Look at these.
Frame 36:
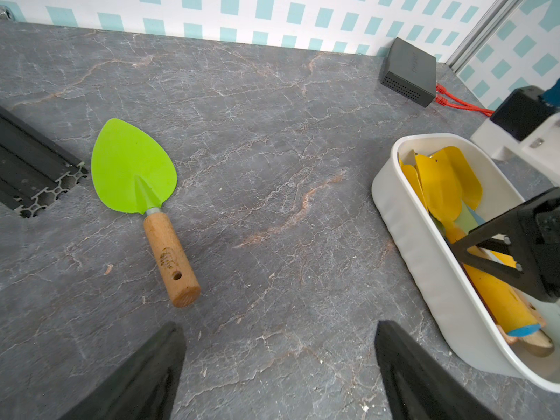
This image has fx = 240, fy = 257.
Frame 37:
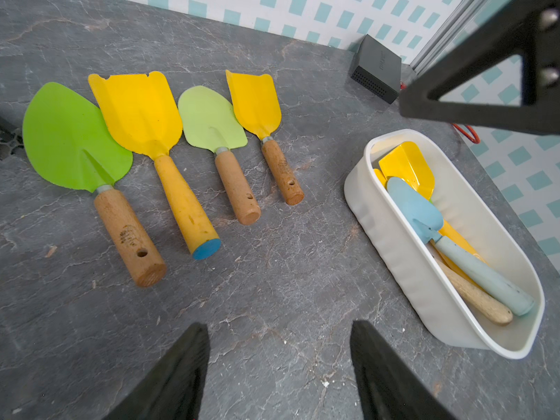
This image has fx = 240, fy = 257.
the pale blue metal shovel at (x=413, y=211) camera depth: 328mm
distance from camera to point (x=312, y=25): 482mm
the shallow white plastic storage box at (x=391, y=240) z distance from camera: 263mm
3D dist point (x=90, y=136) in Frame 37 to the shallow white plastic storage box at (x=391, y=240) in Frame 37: 319mm
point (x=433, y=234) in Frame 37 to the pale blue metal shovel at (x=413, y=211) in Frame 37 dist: 36mm
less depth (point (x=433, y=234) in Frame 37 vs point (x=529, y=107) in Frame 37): point (x=529, y=107) in Frame 37
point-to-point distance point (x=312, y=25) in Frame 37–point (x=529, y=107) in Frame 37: 491mm
